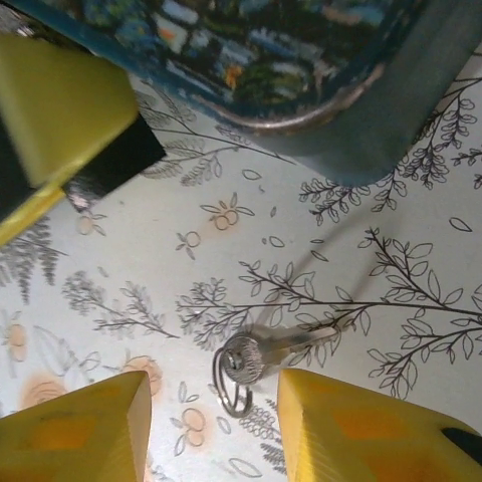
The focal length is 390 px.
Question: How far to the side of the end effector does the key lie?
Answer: 1.2 centimeters to the right.

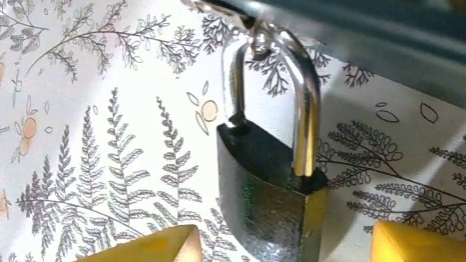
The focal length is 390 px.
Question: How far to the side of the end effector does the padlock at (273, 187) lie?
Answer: 0.3 centimeters to the left.

